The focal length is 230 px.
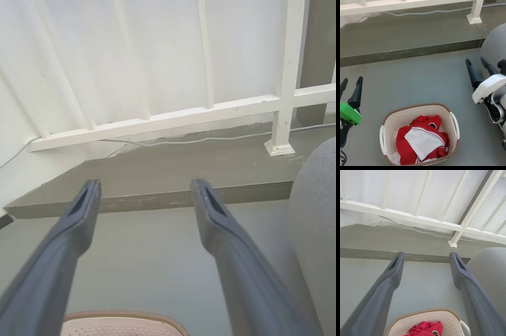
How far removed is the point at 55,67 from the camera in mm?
733

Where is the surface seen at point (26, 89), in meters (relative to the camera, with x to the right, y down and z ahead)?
(-0.464, -0.260, 0.694)

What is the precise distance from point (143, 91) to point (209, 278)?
51.6 cm

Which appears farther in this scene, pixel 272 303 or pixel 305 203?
pixel 305 203

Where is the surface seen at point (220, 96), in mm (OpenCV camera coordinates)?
(195, -267, 889)

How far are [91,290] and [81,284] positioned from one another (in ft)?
0.126

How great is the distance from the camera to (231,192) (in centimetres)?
67.4

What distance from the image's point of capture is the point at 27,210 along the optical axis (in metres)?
0.799

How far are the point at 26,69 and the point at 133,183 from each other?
1.683 ft

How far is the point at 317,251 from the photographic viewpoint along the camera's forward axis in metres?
0.353

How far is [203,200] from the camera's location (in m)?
0.093

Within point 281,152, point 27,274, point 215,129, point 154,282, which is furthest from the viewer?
point 215,129

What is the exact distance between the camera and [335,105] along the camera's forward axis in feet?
2.694

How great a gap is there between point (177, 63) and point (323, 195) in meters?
0.652

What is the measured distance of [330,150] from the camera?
0.369m

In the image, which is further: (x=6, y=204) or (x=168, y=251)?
(x=6, y=204)

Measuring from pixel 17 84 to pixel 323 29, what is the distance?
3.069ft

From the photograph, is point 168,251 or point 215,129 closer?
point 168,251

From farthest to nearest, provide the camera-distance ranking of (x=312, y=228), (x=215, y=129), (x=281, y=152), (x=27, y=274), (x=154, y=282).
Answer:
(x=215, y=129) → (x=281, y=152) → (x=154, y=282) → (x=312, y=228) → (x=27, y=274)

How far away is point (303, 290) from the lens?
1.604 feet

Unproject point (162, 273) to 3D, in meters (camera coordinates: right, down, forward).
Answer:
(-0.013, 0.263, 0.573)

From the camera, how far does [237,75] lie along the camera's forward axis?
2.770ft

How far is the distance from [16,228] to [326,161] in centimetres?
93.6
